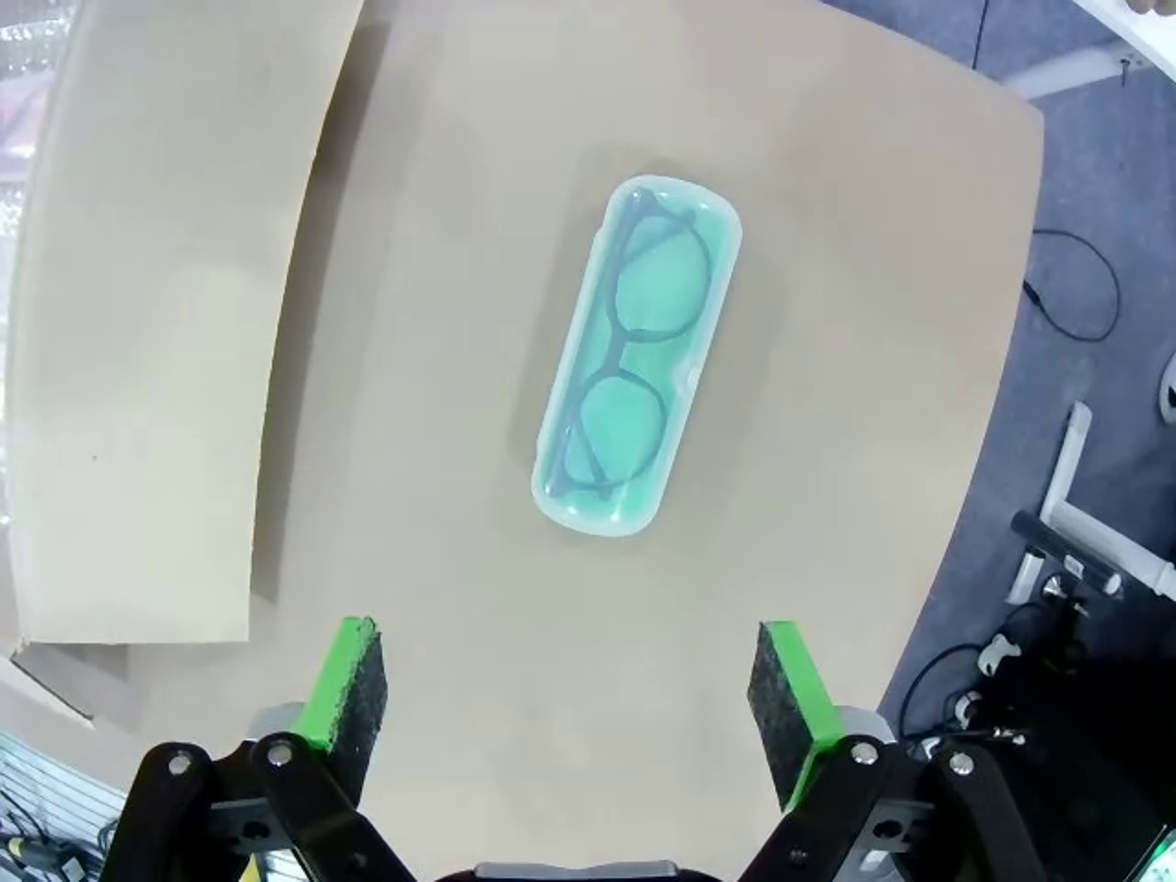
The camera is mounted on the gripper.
Question: Give me the longest visible dimension of the green case.
[a] 0.170 meters [b] 0.112 meters
Answer: [a]

Question: Find the depth of the green case.
[a] 0.294 meters [b] 0.801 meters [c] 0.485 meters
Answer: [a]

Question: What's the green case's width?
[a] 0.063 meters [b] 0.034 meters [c] 0.118 meters
Answer: [a]

